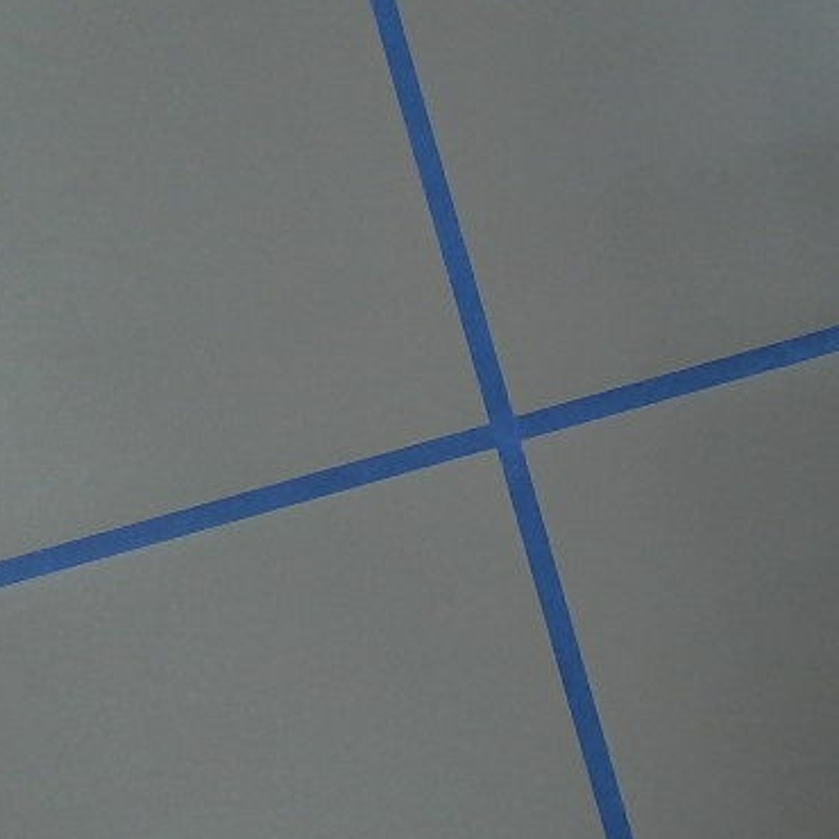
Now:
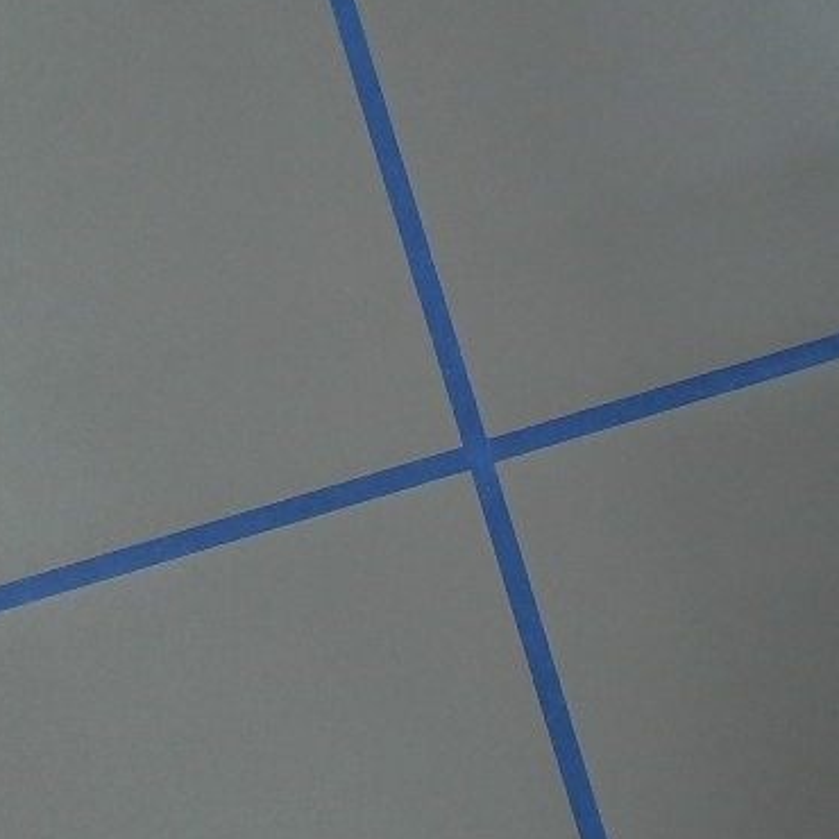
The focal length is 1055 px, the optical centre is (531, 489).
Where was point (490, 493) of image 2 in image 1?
[517, 471]
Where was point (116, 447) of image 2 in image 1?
[138, 419]
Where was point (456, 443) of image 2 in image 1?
[483, 420]
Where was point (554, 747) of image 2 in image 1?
[577, 729]
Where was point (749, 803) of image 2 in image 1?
[773, 790]
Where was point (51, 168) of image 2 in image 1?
[76, 136]
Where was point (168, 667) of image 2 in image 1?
[188, 642]
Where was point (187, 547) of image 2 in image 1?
[208, 521]
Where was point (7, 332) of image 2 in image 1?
[30, 300]
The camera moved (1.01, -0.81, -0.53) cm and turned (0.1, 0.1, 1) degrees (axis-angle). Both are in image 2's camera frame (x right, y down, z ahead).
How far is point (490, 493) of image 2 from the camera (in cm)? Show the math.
In image 1: (517, 471)
Lens distortion: small
Corrected for the turn = (517, 471) rotated by (-0.1, -0.1, -1) degrees = (515, 473)
Shift in x = 515 − 490 = 25 px
Pixels from centre = 515 − 531 = -16 px
Depth = (focal length × move right − pixels from centre × move ahead) ÷ shift = (1055 × 1.01 − (-16) × (-0.53)) ÷ 25 = (1065.55 − 8.48) ÷ 25 = 1057.07 ÷ 25 = 42.3 cm
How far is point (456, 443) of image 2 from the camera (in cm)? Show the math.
In image 1: (483, 420)
Lens distortion: small
Corrected for the turn = (483, 420) rotated by (-0.1, -0.1, -1) degrees = (480, 423)
Shift in x = 480 − 456 = 24 px
Pixels from centre = 480 − 531 = -51 px
Depth = (focal length × move right − pixels from centre × move ahead) ÷ shift = (1055 × 1.01 − (-51) × (-0.53)) ÷ 24 = (1065.55 − 27.03) ÷ 24 = 1038.52 ÷ 24 = 43.3 cm
